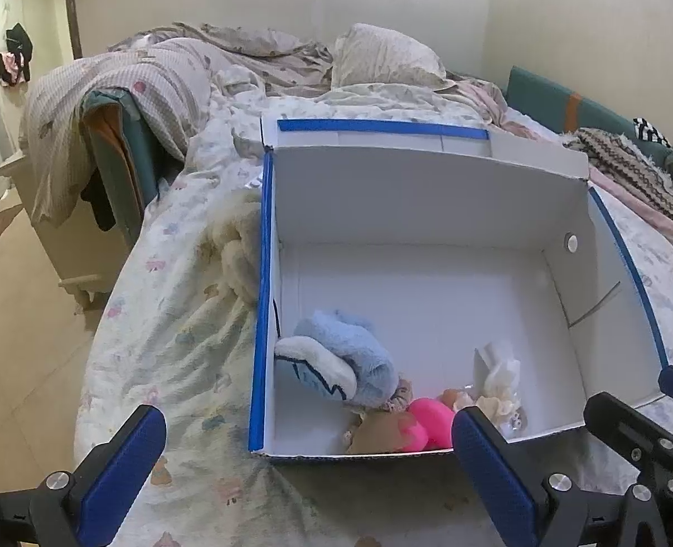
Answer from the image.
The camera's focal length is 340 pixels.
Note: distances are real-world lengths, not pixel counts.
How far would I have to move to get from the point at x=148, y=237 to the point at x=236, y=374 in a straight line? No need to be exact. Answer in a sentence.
The vector from the point at x=148, y=237 to the point at x=236, y=374 has a length of 9 in.
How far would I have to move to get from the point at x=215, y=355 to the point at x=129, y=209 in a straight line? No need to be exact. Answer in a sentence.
The vector from the point at x=215, y=355 to the point at x=129, y=209 has a length of 14 in.
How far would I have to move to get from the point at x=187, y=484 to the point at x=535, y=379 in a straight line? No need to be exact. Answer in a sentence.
The vector from the point at x=187, y=484 to the point at x=535, y=379 has a length of 13 in.
